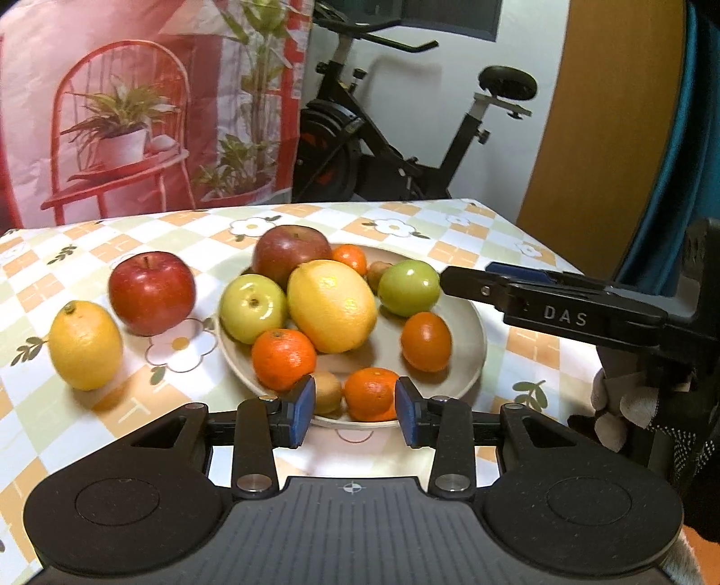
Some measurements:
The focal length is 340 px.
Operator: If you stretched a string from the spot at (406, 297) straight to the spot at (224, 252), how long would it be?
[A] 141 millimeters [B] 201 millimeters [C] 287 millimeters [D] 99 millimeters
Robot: [B]
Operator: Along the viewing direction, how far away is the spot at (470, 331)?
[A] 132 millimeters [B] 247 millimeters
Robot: [B]
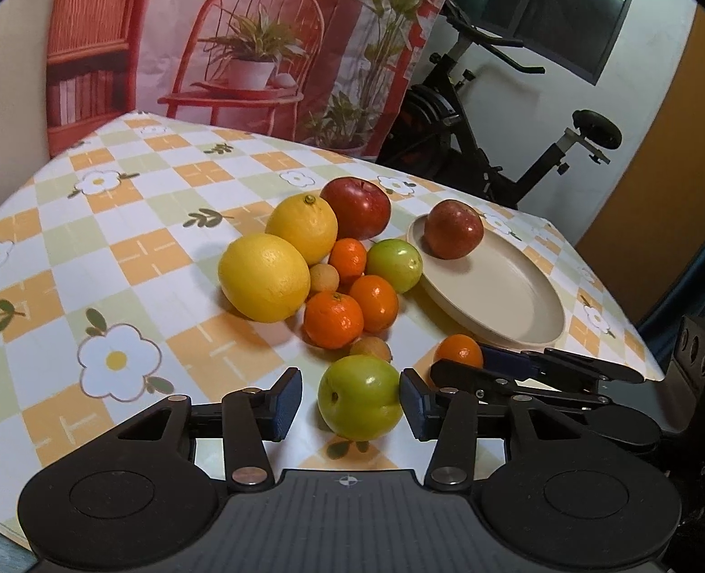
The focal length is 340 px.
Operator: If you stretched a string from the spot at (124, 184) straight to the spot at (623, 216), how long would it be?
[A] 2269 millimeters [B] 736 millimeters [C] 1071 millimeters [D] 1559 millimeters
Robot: [C]
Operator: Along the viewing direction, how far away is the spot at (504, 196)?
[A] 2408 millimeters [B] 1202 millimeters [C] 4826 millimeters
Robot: [B]
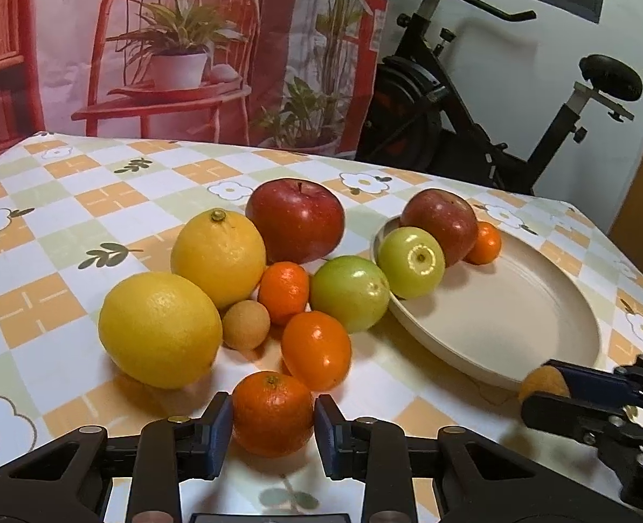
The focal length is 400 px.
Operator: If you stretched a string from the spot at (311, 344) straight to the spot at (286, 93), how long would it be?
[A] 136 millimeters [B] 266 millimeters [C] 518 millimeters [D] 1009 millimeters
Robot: [D]
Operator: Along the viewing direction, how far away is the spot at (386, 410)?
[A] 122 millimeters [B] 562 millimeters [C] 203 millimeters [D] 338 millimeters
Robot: [C]
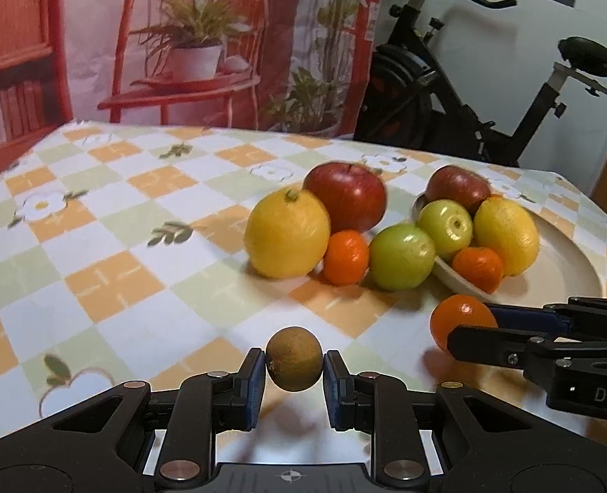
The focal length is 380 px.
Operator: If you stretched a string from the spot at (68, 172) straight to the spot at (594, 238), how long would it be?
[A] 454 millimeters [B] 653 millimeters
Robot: [B]
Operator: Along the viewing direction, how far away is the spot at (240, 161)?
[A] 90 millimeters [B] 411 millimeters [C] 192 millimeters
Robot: [B]
